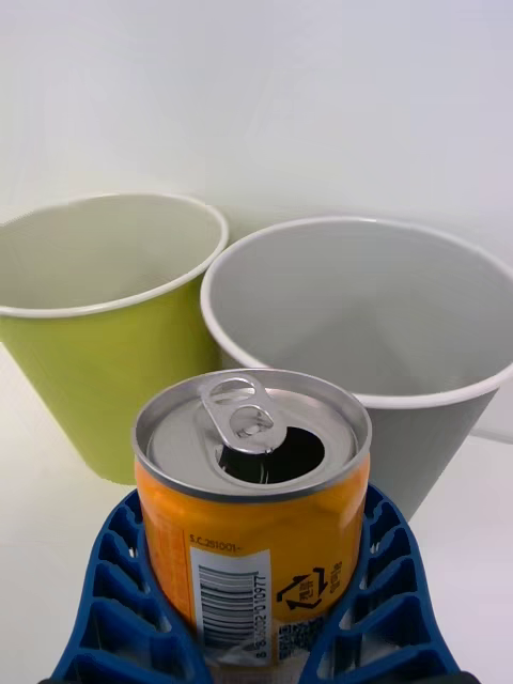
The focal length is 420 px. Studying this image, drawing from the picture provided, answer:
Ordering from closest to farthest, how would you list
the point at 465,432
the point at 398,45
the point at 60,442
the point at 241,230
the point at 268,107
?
the point at 465,432, the point at 398,45, the point at 268,107, the point at 241,230, the point at 60,442

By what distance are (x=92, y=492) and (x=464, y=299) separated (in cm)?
38.2

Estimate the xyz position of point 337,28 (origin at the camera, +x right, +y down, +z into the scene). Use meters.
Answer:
(0.057, -0.211, 0.276)

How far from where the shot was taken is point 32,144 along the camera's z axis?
0.417 metres

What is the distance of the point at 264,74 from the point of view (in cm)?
30.8

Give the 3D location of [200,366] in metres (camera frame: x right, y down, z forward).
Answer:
(-0.043, 0.018, 0.354)

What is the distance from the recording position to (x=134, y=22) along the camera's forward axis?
320 millimetres

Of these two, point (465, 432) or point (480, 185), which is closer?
point (465, 432)

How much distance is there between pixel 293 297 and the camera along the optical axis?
1.214ft

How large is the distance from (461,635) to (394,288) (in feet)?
0.899

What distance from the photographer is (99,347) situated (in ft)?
0.917

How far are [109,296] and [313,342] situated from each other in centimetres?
21.6

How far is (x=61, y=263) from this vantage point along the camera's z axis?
0.397 metres

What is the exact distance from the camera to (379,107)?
0.972 ft

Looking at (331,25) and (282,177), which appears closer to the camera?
(331,25)

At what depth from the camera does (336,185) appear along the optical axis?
13.51 inches

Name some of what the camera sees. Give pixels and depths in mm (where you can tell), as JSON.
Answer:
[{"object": "orange can", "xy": [254, 501]}, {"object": "light green bin", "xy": [102, 320], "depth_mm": 260}, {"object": "gray bin", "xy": [358, 331], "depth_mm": 402}]

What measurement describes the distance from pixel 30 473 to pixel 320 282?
13.96 inches
